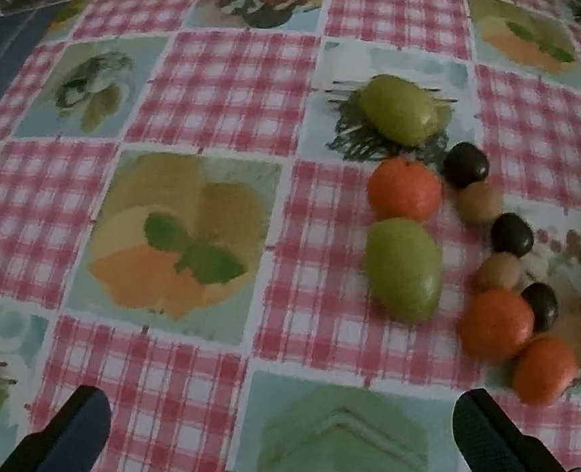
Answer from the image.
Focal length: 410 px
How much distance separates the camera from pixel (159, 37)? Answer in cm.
I'd say 31.5 cm.
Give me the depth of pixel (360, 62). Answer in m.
About 0.288 m from the camera.
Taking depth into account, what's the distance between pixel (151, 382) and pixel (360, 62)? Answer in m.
Approximately 0.258 m.
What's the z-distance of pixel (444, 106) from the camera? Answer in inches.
I'd estimate 10.5 in.
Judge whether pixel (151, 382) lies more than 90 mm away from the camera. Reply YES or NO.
YES.
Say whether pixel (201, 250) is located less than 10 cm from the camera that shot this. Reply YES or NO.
NO.
